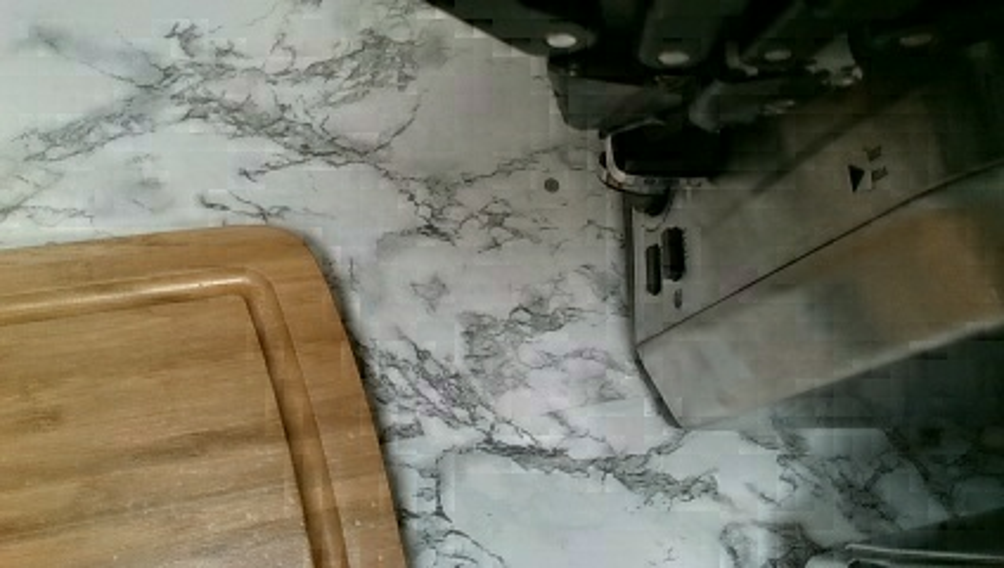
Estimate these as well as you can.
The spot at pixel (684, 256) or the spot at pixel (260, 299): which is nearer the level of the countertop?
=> The one that's lower is the spot at pixel (260, 299).
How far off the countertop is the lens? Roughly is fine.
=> The camera is 0.26 m above the countertop.
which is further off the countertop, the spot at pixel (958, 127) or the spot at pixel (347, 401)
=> The one that's higher is the spot at pixel (958, 127).
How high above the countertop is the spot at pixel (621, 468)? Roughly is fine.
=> Measured up from the countertop, the spot at pixel (621, 468) is at 0.00 m.
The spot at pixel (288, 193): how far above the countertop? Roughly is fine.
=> The spot at pixel (288, 193) is 0.00 m above the countertop.
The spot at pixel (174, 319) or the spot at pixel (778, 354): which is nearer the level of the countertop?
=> Of the spot at pixel (174, 319) and the spot at pixel (778, 354), the spot at pixel (174, 319) is lower.
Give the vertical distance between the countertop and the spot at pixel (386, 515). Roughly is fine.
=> Relative to the countertop, the height of the spot at pixel (386, 515) is 0.02 m.
